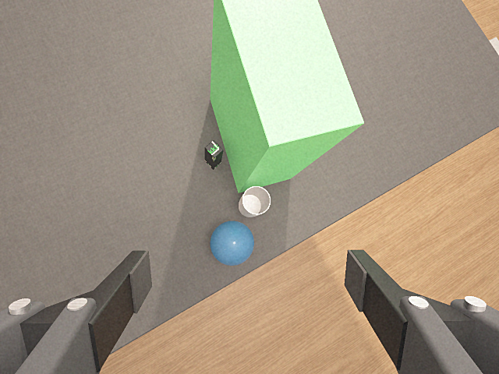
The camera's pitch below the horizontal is 76°.
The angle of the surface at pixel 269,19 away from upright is 90°.
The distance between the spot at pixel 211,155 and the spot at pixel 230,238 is 12.1 centimetres.
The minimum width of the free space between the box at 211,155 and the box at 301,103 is 1.4 centimetres.
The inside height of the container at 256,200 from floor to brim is 6.1 centimetres.
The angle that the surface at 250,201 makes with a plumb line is 90°.
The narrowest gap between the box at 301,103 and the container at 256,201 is 0.5 centimetres.
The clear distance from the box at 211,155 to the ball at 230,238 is 9.1 centimetres.
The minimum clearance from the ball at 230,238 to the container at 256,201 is 1.5 centimetres.
